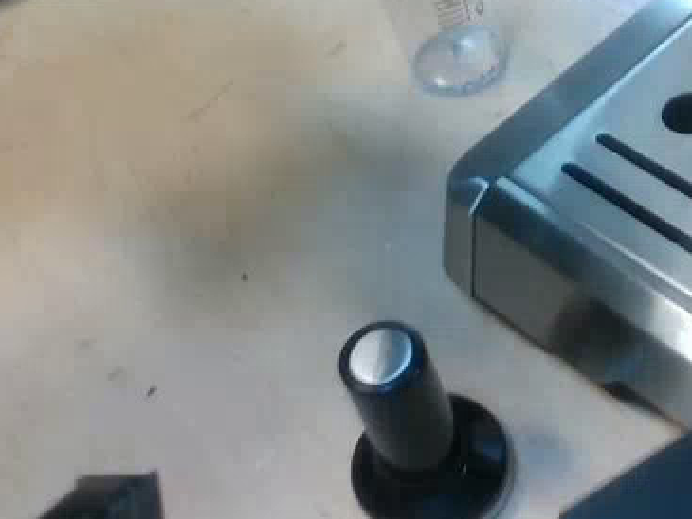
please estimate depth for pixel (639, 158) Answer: Its depth is about 34.8 centimeters.
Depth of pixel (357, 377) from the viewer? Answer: I'd estimate 31.1 centimeters.
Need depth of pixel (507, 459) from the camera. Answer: Pixel (507, 459) sits about 35.3 centimeters away.
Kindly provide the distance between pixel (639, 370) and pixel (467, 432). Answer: Looks like 5.7 centimeters.
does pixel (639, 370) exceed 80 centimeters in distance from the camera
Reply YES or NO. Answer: NO.
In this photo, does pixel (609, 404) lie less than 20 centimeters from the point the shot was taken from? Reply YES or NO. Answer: NO.
